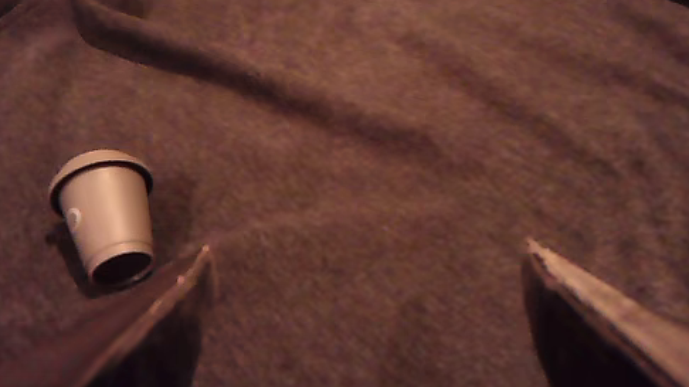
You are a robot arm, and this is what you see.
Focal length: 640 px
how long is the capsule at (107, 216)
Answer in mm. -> 48
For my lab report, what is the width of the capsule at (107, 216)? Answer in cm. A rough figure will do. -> 3
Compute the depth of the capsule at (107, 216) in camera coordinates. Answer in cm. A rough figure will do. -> 22
